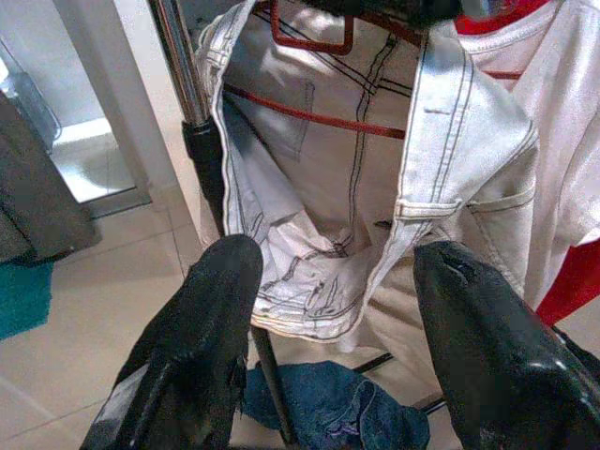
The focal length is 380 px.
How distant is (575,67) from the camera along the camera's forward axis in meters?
0.347

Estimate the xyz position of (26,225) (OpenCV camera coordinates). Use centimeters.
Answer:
(-74.6, 0.5, 101.6)

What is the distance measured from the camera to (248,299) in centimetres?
8.9

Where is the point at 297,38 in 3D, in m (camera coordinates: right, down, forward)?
(-0.006, -0.155, 0.320)

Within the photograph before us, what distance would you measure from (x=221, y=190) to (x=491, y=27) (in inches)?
11.70

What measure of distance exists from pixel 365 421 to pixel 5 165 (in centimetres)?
101.9

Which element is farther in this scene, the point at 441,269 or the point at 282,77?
the point at 282,77

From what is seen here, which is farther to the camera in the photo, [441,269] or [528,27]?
[528,27]

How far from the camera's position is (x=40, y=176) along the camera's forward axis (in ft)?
3.206

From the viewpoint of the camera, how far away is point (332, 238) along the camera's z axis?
1.512 ft

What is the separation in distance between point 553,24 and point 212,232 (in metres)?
0.366

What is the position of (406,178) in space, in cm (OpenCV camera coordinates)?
(6.5, -2.9, 24.4)

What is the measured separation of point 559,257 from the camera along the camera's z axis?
44.4cm

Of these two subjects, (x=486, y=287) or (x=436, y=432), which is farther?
(x=436, y=432)

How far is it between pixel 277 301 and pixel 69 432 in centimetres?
76.0

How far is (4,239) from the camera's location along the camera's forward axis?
38.69 inches

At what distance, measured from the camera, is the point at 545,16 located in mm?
337

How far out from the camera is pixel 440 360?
8.5 centimetres

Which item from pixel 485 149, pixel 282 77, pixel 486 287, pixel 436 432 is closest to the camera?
pixel 486 287

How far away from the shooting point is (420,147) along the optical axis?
24.0cm

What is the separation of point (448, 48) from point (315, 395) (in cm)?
75.7

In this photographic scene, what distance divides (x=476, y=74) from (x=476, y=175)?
0.064 m

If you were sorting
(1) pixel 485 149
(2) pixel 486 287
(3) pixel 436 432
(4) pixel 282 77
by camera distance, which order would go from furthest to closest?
(3) pixel 436 432, (4) pixel 282 77, (1) pixel 485 149, (2) pixel 486 287
